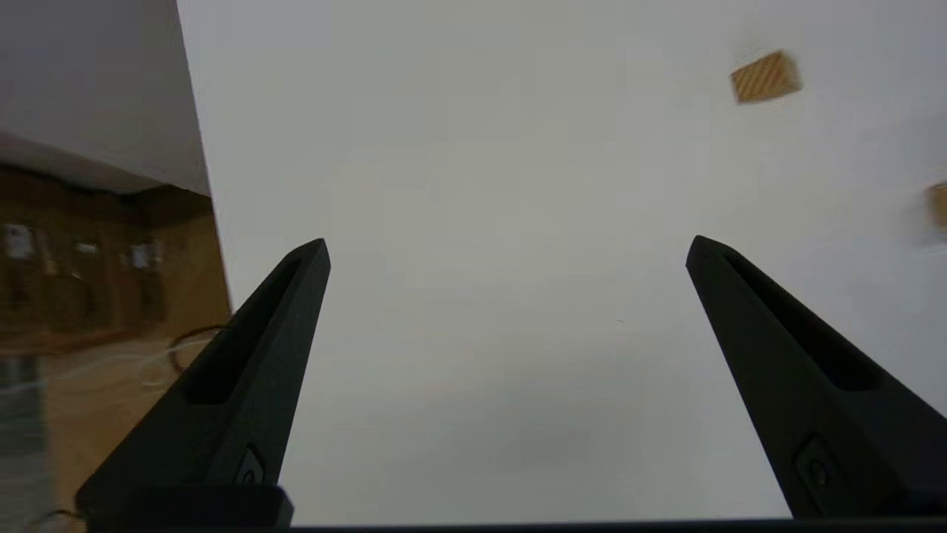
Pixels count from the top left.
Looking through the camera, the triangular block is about 34.5 centimetres away.
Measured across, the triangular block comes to 3.0 centimetres.
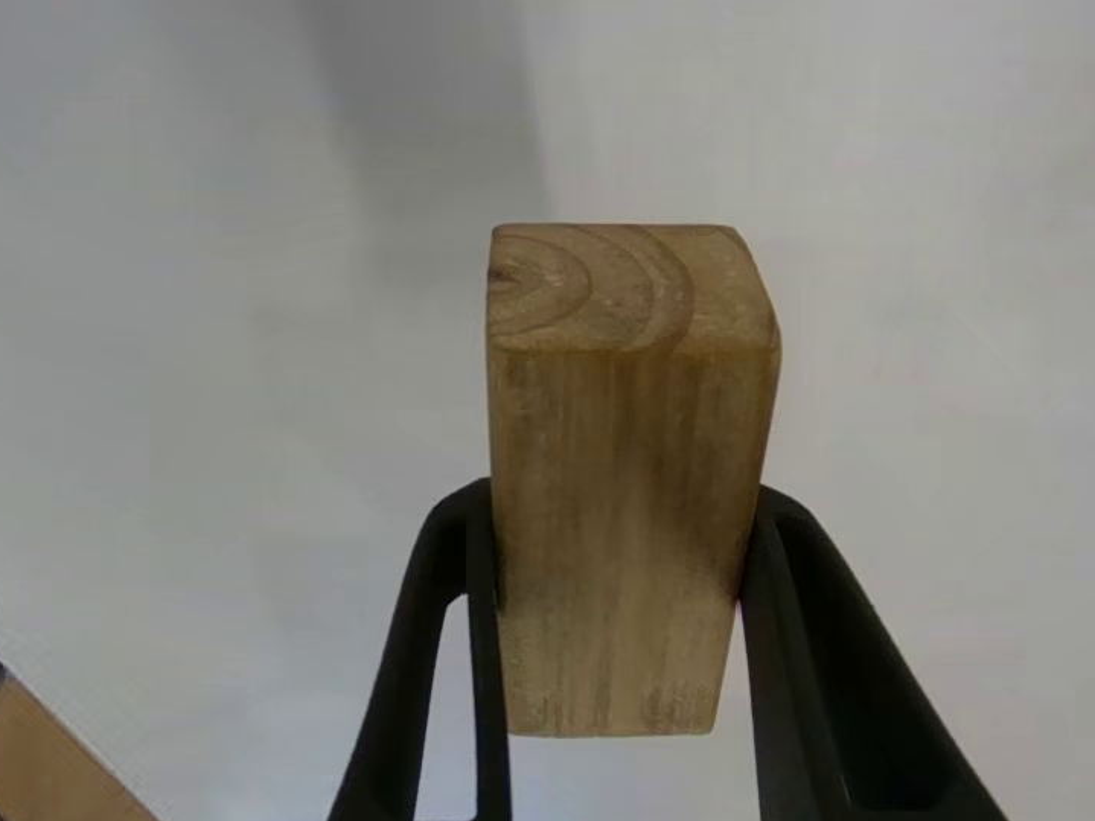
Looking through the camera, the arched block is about 10.0 centimetres away.
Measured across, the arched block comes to 2.8 centimetres.
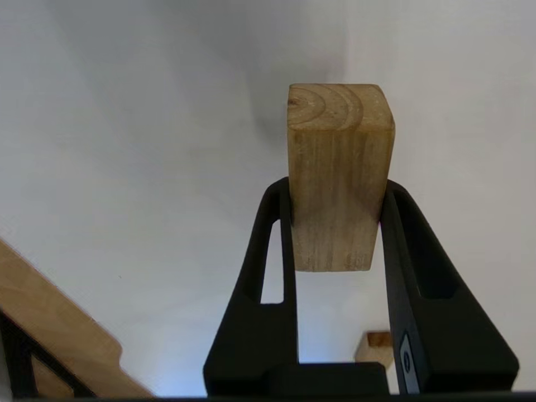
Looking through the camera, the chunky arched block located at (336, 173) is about 10.1 centimetres away.
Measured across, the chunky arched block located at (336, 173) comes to 2.8 centimetres.
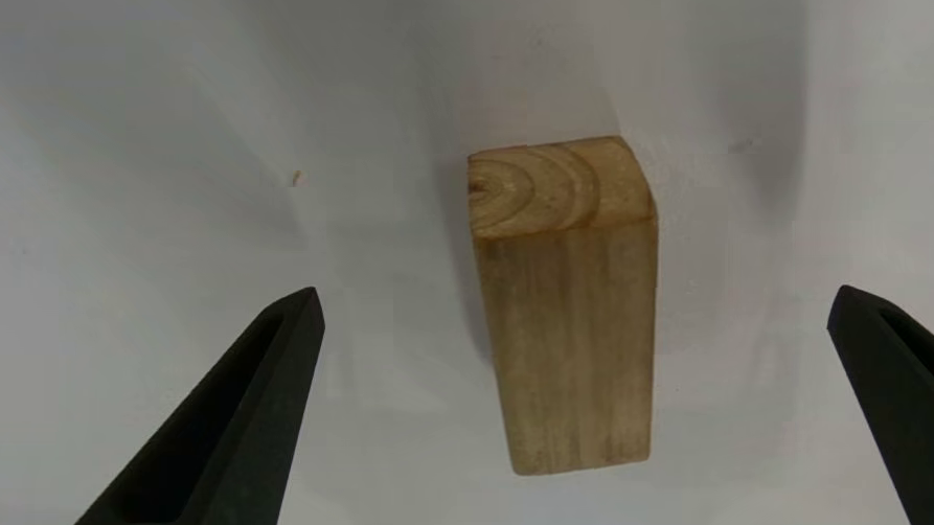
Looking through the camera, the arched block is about 11.3 centimetres away.
